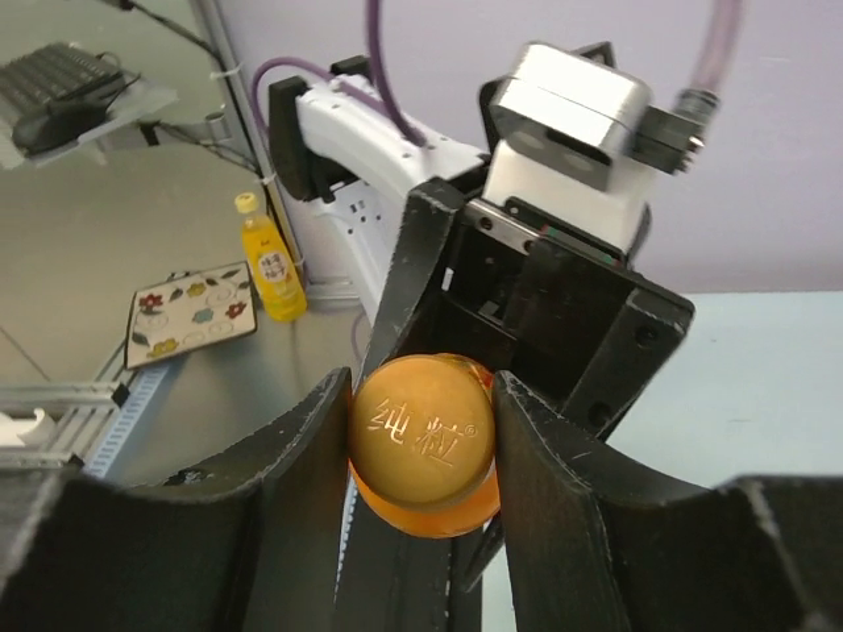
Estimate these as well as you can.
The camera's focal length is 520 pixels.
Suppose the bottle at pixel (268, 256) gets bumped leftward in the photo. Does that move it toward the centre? no
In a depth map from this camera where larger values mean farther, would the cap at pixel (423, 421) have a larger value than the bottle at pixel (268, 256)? no
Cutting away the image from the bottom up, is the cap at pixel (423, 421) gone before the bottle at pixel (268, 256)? yes
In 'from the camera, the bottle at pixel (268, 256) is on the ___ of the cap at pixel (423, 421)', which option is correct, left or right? left
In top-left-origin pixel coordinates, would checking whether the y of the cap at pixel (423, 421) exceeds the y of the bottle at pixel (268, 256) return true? yes
